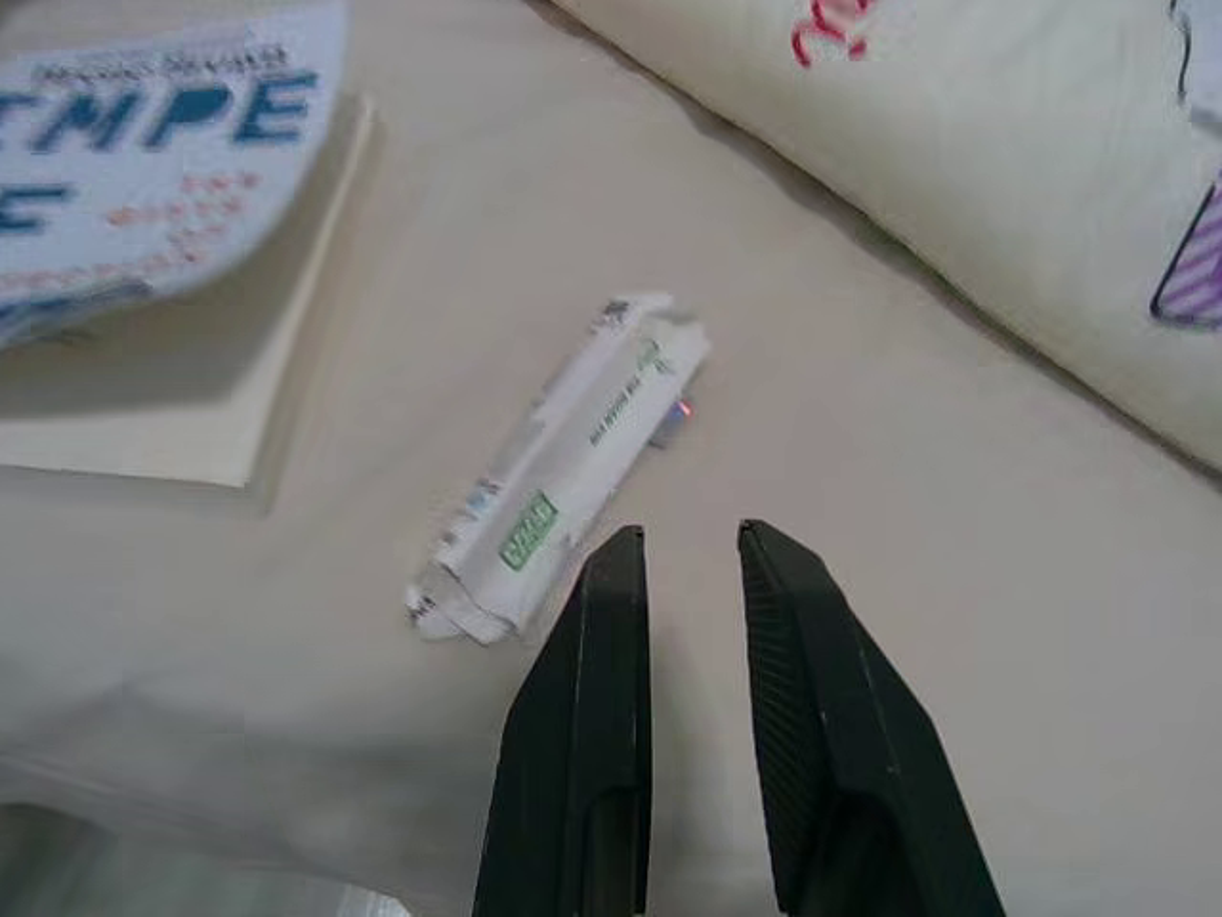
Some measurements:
* **the crumpled white wrapper @ column 558, row 472_width:** 3.3 cm
* **the crumpled white wrapper @ column 558, row 472 camera distance:** 22.2 cm
* **distance camera to the bed @ column 898, row 497:** 25.3 cm
